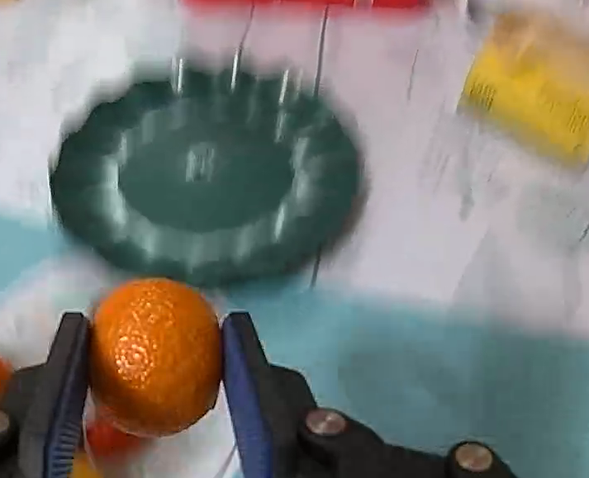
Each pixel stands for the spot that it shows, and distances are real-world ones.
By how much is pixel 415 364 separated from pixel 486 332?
0.059 metres

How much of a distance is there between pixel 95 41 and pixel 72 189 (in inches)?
9.19

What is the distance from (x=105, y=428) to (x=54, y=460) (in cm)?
20.7

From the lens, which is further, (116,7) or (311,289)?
(116,7)

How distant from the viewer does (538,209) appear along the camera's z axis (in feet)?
1.295

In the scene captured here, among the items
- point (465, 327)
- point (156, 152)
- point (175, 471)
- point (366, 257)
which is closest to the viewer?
point (175, 471)

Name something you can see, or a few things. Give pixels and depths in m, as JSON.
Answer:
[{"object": "empty dark green scalloped plate", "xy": [87, 196], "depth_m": 0.360}, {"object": "white plate", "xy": [21, 313], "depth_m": 0.311}]

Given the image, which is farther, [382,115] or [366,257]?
[382,115]

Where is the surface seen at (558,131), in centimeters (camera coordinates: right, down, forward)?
(23.6, -8.4, 39.2)

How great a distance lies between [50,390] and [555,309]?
36.0cm

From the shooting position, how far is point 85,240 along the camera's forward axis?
0.326 meters

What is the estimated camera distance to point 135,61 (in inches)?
18.67

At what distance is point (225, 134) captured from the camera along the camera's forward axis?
41.1 cm

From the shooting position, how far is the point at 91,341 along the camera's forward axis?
0.105m

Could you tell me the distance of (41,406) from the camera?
0.244 feet

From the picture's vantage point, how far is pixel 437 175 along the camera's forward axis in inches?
16.07

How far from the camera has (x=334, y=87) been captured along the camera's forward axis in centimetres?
46.4

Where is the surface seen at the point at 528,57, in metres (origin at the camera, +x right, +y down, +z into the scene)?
(0.214, -0.147, 0.390)
